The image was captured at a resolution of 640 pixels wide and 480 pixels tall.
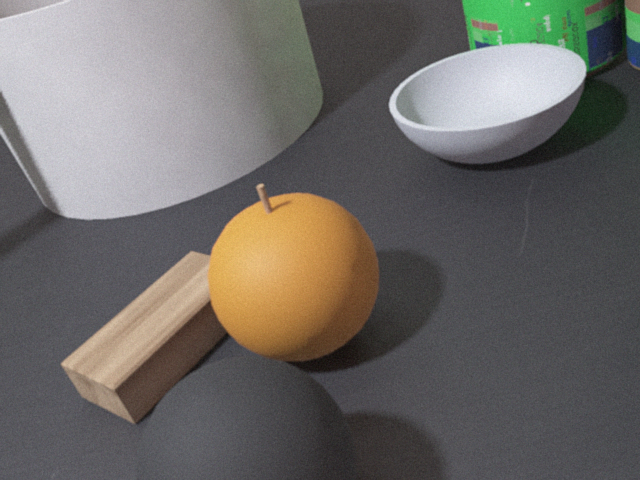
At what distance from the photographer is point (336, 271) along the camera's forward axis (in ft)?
0.743

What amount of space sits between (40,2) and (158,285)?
29.1cm

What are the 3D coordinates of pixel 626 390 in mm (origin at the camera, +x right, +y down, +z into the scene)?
(89, 44, 208)

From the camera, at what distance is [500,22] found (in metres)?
0.365

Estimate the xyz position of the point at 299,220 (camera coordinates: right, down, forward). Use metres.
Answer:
(-0.007, -0.006, 0.231)

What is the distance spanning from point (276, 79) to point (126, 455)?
224 millimetres

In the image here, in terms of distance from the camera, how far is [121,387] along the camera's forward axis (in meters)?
0.245

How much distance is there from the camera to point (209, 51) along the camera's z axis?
35.7 cm

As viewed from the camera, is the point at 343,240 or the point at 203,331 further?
the point at 203,331

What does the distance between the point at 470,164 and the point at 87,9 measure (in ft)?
0.628

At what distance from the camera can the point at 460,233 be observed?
0.963 ft

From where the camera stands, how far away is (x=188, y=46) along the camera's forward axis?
351mm

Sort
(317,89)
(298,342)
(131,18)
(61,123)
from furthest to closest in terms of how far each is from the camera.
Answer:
(317,89), (61,123), (131,18), (298,342)

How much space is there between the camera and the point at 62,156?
37.7cm

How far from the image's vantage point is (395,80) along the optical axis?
0.445m

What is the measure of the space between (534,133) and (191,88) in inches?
6.64

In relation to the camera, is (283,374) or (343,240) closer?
(283,374)
